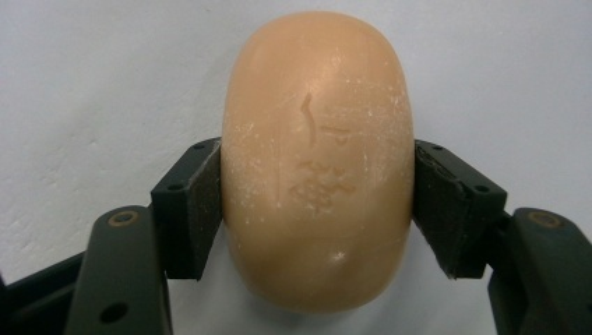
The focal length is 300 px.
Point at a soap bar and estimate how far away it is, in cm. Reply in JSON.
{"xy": [317, 150], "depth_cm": 7.8}
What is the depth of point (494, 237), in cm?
7.3
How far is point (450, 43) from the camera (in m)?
0.115
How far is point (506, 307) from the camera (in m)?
0.066
